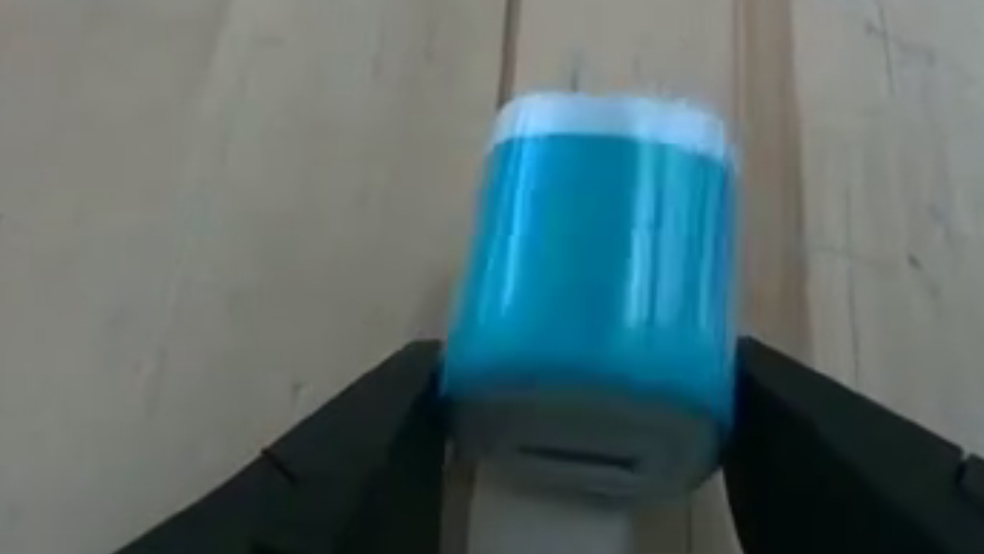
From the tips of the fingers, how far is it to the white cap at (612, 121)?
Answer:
1.2 in.
